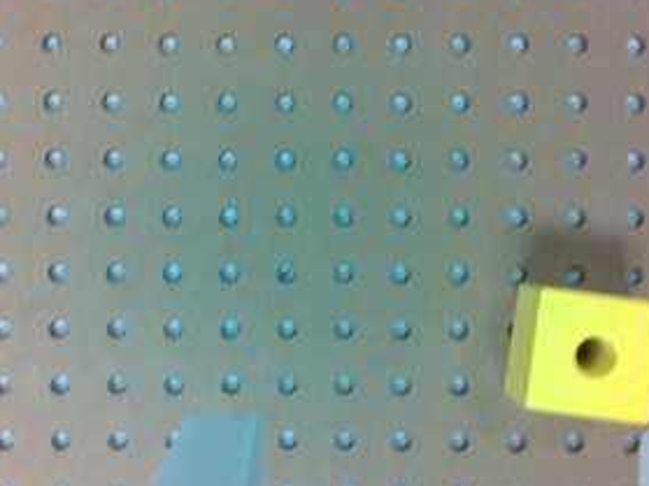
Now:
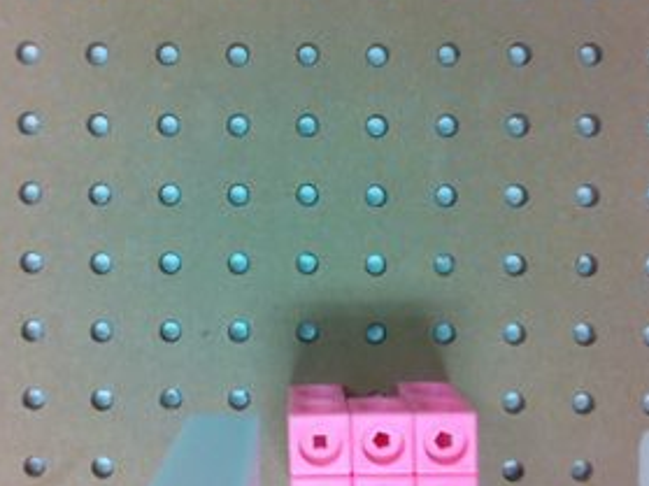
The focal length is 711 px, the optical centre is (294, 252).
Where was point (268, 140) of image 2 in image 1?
[85, 398]
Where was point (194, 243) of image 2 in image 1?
[24, 481]
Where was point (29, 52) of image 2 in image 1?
out of view
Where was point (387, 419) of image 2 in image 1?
out of view
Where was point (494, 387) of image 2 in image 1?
out of view
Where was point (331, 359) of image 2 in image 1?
out of view
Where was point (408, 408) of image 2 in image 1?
out of view
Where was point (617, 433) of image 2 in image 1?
out of view
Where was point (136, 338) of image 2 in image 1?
out of view
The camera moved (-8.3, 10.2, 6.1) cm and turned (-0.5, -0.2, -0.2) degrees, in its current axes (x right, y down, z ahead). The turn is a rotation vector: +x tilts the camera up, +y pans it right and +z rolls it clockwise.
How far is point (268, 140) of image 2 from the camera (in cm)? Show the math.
In image 1: (85, 398)
Lens distortion: small
With the camera's turn undone = (85, 398) rotated by (0.5, 0.2, 0.2) degrees = (88, 391)
Disparity in y = 391 − 140 = 251 px
Pixels from centre = 391 − 252 = 139 px
Depth = (focal length × move down − pixels from centre × move ahead) / disparity = (711 × 10.2 − 139 × 6.1) / 251 = (7252.2 − 847.9) / 251 = 6404.3 / 251 = 25.5 cm
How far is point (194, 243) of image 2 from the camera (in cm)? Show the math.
In image 1: (24, 481)
Lens distortion: small
With the camera's turn undone = (24, 481) rotated by (0.5, 0.2, 0.2) degrees = (27, 473)
Disparity in y = 473 − 243 = 230 px
Pixels from centre = 473 − 252 = 221 px
Depth = (focal length × move down − pixels from centre × move ahead) / disparity = (711 × 10.2 − 221 × 6.1) / 230 = (7252.2 − 1348.1) / 230 = 5904.1 / 230 = 25.7 cm
